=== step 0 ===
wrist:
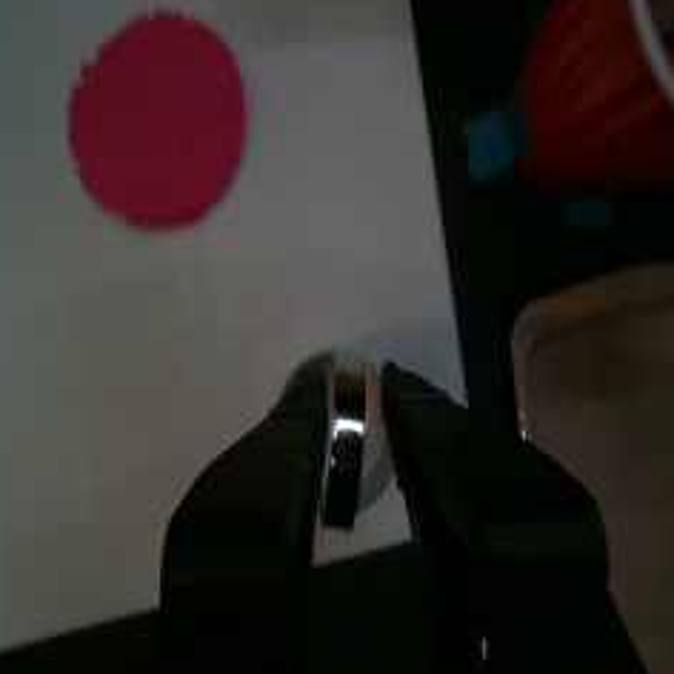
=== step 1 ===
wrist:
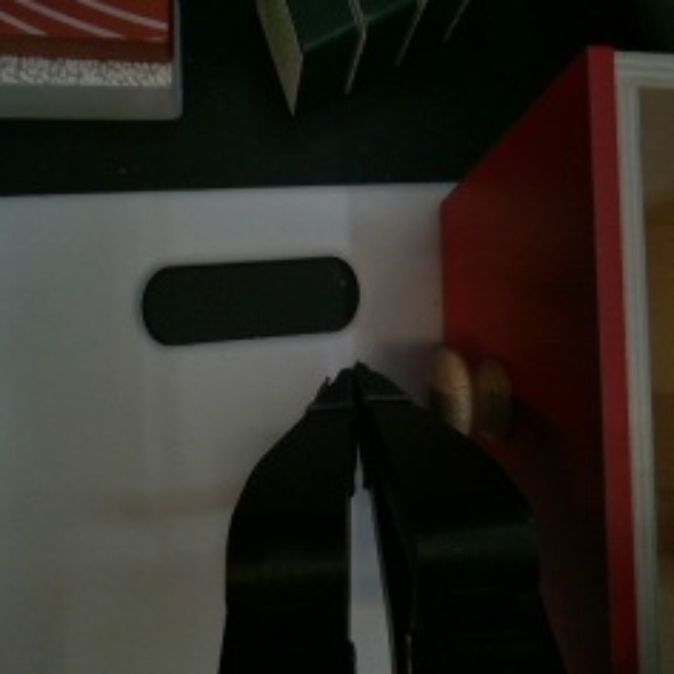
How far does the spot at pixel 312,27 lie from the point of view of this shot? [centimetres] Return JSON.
{"estimate_cm": 13.9}
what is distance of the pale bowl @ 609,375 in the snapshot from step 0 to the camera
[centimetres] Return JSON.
{"estimate_cm": 23.4}
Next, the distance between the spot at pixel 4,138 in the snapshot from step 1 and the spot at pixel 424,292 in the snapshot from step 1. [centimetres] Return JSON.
{"estimate_cm": 15.4}
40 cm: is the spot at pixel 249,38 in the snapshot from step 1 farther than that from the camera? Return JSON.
{"estimate": false}
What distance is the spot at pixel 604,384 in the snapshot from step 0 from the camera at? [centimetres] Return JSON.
{"estimate_cm": 23.4}
